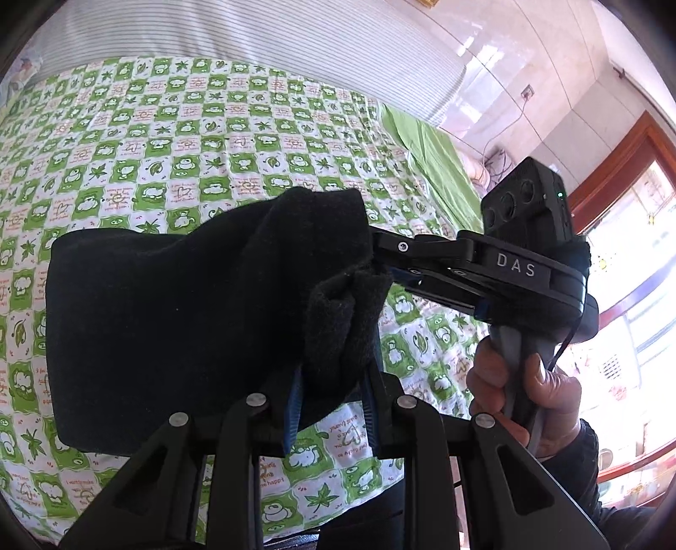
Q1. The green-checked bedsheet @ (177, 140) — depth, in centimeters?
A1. 28.3 centimeters

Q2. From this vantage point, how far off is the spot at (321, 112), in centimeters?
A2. 44.4 centimeters

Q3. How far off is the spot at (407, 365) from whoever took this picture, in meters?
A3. 0.263 meters

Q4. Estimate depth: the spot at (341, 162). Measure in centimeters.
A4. 39.6 centimeters

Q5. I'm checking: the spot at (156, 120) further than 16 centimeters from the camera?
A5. yes

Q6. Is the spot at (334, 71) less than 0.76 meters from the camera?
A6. yes

